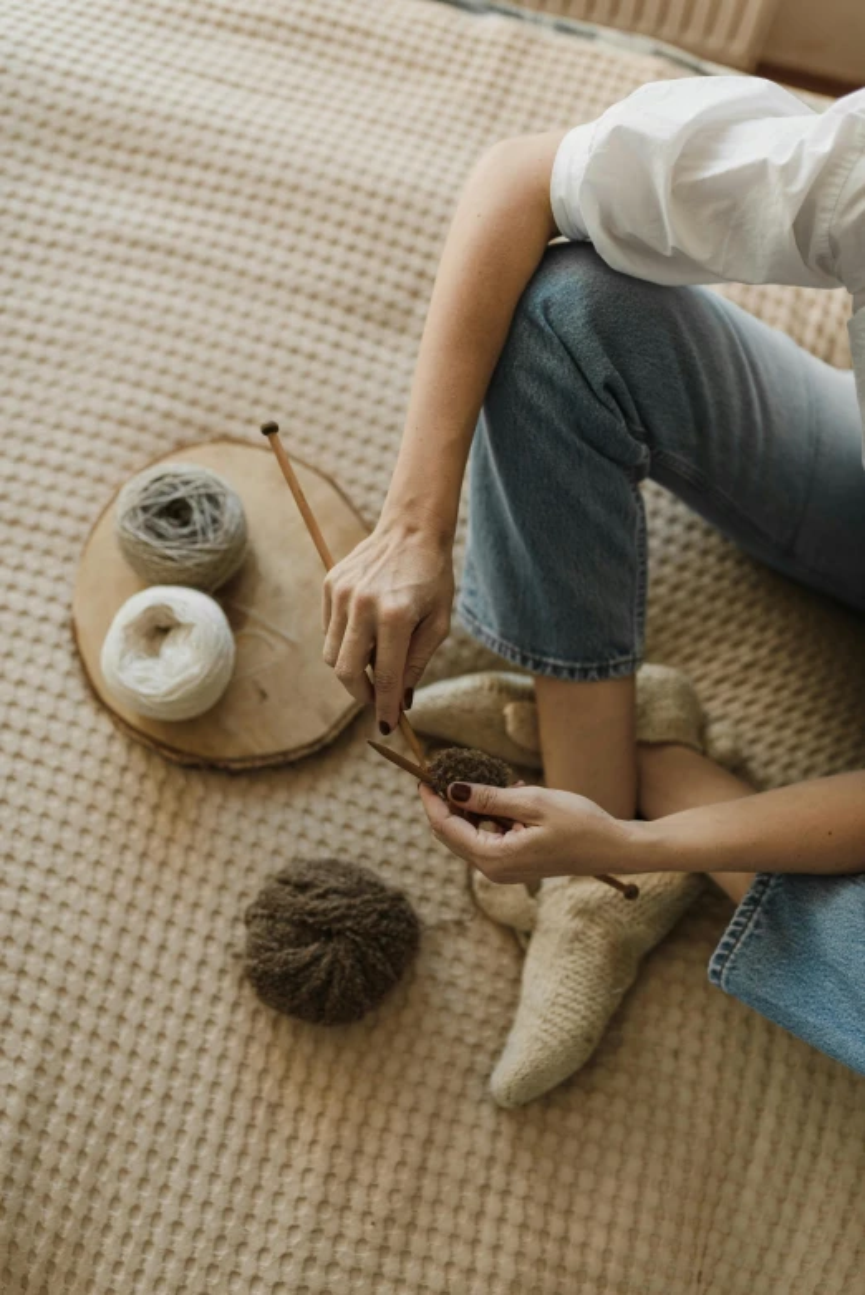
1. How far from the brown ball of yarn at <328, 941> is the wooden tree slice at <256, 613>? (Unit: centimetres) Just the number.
22.6
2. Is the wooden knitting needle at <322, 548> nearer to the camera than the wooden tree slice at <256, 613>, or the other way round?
wooden knitting needle
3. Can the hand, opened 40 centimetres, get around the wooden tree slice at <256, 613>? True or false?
true
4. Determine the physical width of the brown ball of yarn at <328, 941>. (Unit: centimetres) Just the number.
10.6
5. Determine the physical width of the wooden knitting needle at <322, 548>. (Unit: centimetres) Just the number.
0.6
